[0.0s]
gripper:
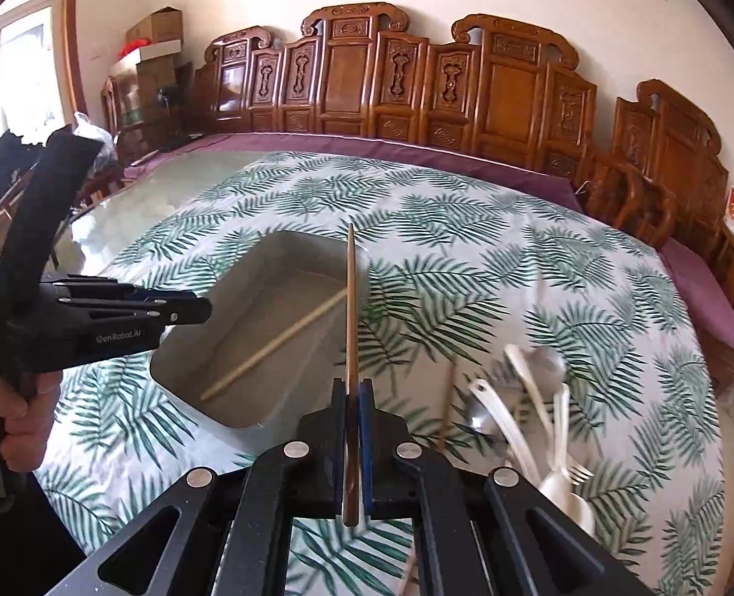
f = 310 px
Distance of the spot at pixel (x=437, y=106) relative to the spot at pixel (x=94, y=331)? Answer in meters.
roughly 1.307 m
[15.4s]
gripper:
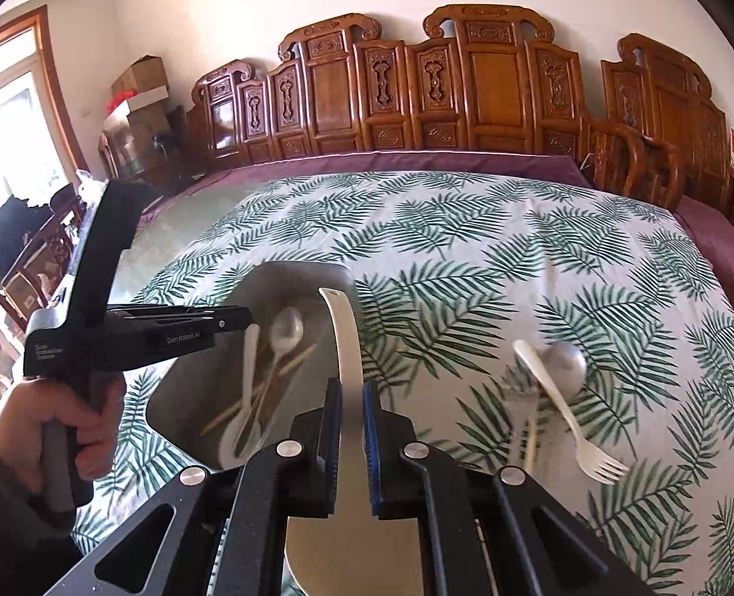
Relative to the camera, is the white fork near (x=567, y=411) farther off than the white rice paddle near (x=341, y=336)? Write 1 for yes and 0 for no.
1
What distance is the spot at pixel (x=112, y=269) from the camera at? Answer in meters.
Approximately 0.119 m.
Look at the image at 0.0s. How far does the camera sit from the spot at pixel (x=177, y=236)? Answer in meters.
Maybe 0.425 m.
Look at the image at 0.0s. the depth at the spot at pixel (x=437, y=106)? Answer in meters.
Estimated at 1.057 m.
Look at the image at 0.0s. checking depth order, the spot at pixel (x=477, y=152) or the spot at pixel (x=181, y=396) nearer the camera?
The spot at pixel (x=181, y=396) is closest.
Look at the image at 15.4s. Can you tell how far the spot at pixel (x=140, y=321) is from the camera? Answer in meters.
It's 0.129 m away.
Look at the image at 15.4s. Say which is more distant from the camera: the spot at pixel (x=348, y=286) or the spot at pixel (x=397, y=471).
the spot at pixel (x=348, y=286)
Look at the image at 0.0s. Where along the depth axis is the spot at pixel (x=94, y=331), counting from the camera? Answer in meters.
I'd estimate 0.091 m.
